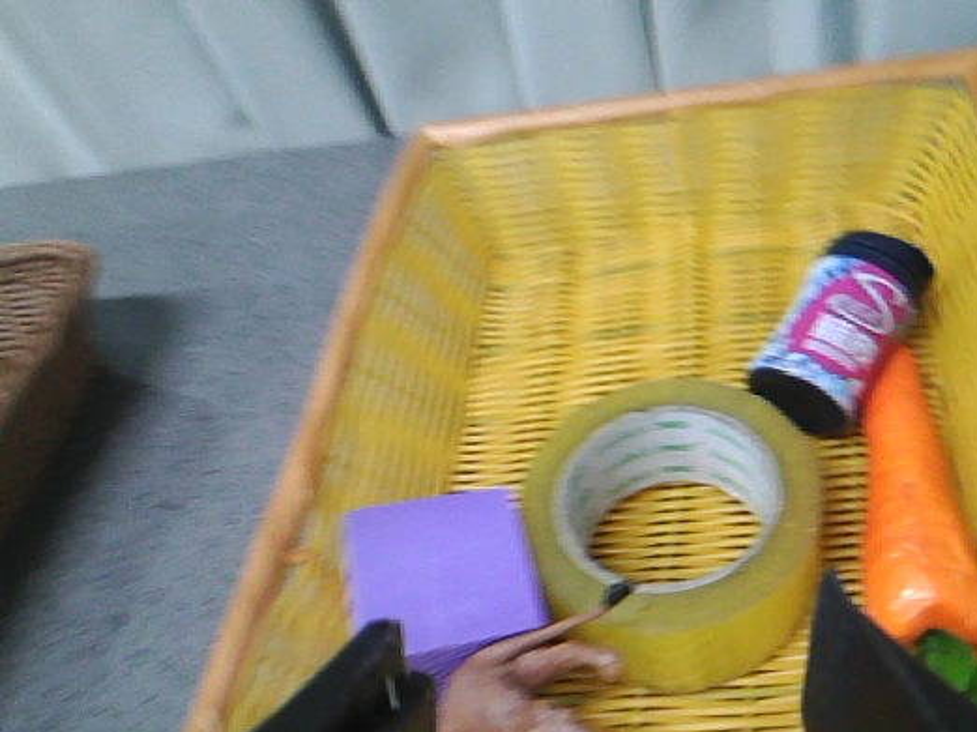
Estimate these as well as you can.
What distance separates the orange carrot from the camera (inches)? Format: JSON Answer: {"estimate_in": 12.1}
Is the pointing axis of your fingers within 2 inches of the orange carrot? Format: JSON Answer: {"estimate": false}
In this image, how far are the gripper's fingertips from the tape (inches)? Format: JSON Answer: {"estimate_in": 7.8}
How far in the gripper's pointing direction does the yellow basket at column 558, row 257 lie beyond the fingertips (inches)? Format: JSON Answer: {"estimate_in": 15.9}
